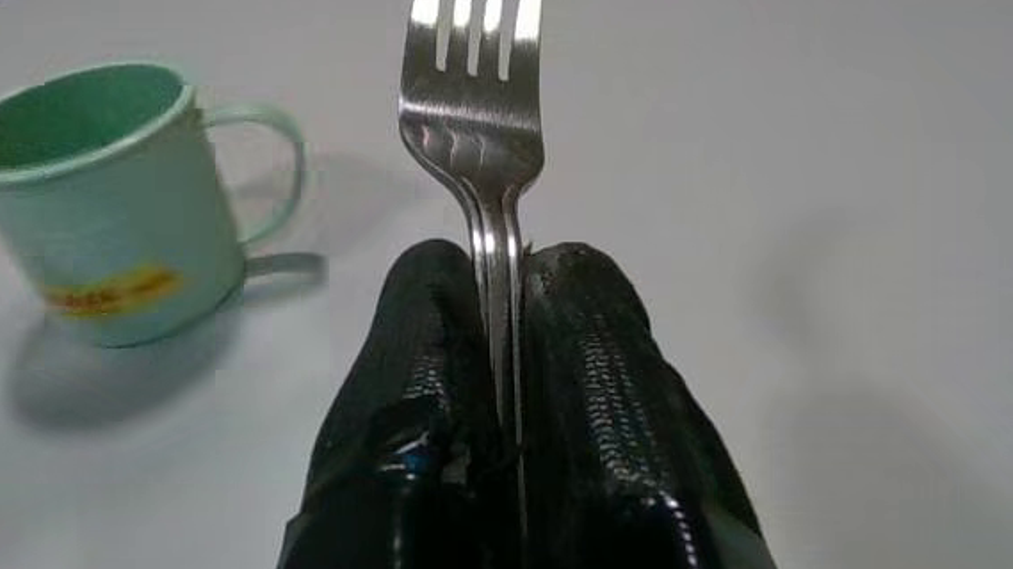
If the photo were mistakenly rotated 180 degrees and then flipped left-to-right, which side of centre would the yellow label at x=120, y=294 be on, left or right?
left
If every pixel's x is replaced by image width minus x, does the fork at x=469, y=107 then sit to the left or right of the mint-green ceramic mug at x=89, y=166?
left
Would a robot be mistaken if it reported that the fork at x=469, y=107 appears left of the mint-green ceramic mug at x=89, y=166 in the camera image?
yes
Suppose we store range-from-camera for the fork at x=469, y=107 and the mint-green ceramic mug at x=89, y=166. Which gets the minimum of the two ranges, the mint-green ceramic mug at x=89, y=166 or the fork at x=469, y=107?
the fork
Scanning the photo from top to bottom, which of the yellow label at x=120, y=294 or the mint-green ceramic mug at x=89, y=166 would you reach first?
the mint-green ceramic mug
